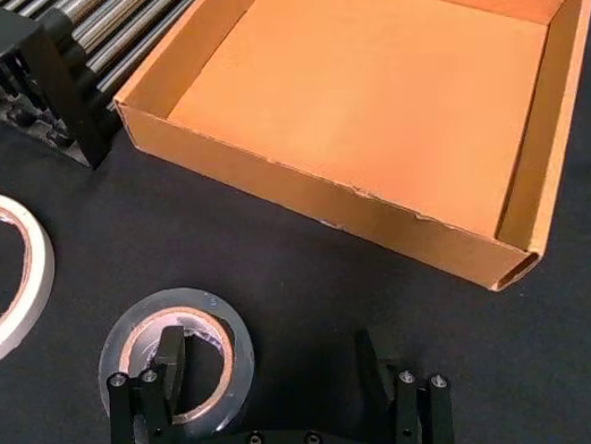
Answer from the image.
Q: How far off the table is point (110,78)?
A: 3.3 centimetres
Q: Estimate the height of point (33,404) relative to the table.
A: 0.0 centimetres
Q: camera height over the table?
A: 19.7 centimetres
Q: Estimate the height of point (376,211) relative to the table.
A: 2.9 centimetres
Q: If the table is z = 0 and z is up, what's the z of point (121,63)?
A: 3.3 centimetres
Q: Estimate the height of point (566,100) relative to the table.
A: 3.7 centimetres
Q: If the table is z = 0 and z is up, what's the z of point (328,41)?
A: 0.0 centimetres
